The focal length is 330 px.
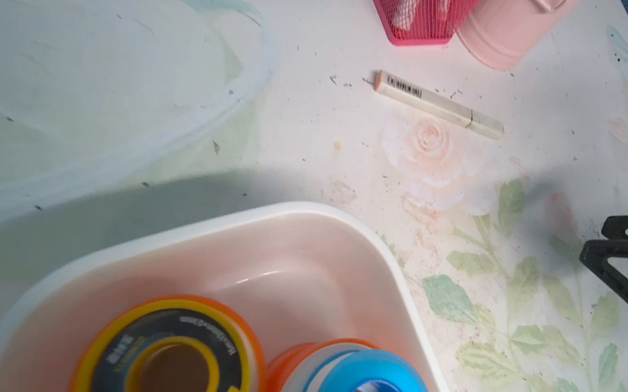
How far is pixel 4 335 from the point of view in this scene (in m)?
0.114

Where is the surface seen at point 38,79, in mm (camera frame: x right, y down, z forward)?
(-151, -58, 215)

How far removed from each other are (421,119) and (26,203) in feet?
0.870

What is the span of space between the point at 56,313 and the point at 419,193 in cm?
22.4

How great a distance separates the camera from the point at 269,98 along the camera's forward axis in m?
0.251

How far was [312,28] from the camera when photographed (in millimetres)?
284

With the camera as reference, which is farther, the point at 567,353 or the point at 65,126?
the point at 567,353

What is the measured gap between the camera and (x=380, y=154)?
26.0 centimetres

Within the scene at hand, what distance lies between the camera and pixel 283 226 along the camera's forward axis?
0.541 ft

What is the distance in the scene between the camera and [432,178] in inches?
10.48

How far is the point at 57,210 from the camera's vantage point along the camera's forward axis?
0.192 metres

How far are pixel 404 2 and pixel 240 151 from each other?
0.584 feet

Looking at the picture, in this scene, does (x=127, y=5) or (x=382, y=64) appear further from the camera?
(x=382, y=64)

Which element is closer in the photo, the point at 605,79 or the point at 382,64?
the point at 382,64

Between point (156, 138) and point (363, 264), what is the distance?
146mm

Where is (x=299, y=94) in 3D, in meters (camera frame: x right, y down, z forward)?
(-0.009, -0.068, 0.259)

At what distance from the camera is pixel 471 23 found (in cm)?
30.7
